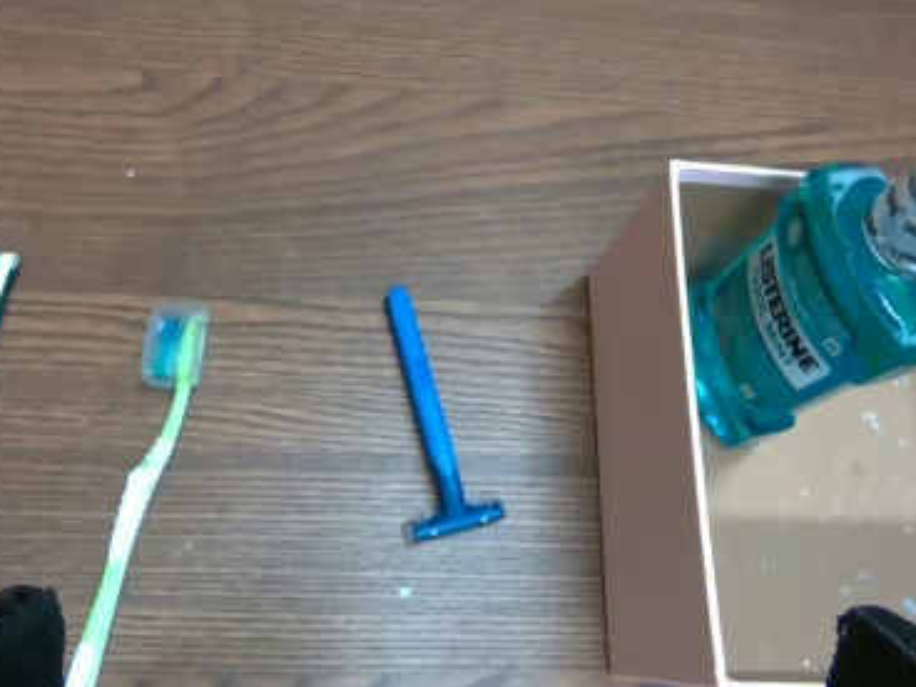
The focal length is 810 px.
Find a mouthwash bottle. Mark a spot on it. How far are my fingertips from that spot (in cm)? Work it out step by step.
Where the fingertips would meet: pixel (435, 634), depth ≈ 9.5 cm
Mouthwash bottle: pixel (820, 317), depth ≈ 26.6 cm
Forward = object depth - fingertip depth = 26.6 - 9.5 = 17.1 cm
Right of the fingertips ≈ 12.5 cm
Down from the fingertips ≈ -4.4 cm
Straight-line distance = √(forward² + right² + down²) = √(17.1² + 12.5² + (-4.4)²) = 21.6 cm
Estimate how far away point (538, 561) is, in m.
0.35
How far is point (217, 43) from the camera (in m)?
0.41
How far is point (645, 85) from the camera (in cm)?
44.2
